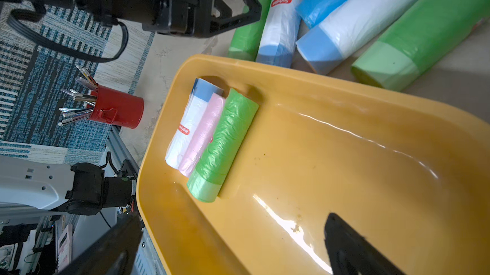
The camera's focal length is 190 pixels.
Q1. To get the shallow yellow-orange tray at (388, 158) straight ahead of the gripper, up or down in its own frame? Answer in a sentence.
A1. To aim directly at the shallow yellow-orange tray at (388, 158), the end effector must shift, in its own frame, down.

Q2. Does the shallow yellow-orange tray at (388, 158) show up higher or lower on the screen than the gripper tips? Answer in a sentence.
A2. The shallow yellow-orange tray at (388, 158) is higher in the photo.

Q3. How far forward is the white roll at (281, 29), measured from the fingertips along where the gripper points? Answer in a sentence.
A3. The forward offset of the white roll at (281, 29) from the gripper's fingertips along the tool axis is 7.7 inches.

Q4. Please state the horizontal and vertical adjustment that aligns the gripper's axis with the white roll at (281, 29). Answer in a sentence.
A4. Aligning the claw with the white roll at (281, 29) in the tool frame takes 2.4 inches to the right and 2.9 inches up.

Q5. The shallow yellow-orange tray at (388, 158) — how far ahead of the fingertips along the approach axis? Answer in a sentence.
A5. Depth-wise, along the approach, the shallow yellow-orange tray at (388, 158) lies in front of the fingers by 3.0 inches.

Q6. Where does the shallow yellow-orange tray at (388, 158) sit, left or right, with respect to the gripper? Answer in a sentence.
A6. Horizontally, the shallow yellow-orange tray at (388, 158) is offset from the gripper to the right.

